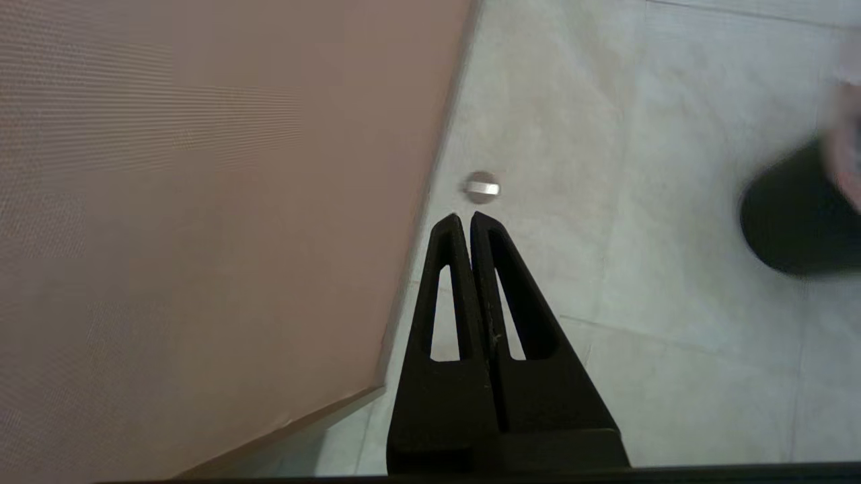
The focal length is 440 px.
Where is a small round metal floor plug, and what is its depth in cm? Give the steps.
Pixel: (482, 189)
Edges: (469, 175), (493, 199)
Apparent size = sqrt((493 - 469)^2 + (199 - 175)^2) = 34 px
True size ≈ 6.1 cm
Distance = focal length * true size / apparent size = 440 * 6.1 / 34 = 78.9 cm
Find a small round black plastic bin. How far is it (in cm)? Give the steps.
Pixel: (799, 217)
Edges: (771, 167), (828, 273)
Apparent size = sqrt((828 - 771)^2 + (273 - 167)^2) = 120 px
True size ≈ 16.4 cm
Distance = focal length * true size / apparent size = 440 * 16.4 / 120 = 60.1 cm
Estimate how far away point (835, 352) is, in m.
0.646
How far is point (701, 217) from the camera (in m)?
0.712
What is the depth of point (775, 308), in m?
0.667
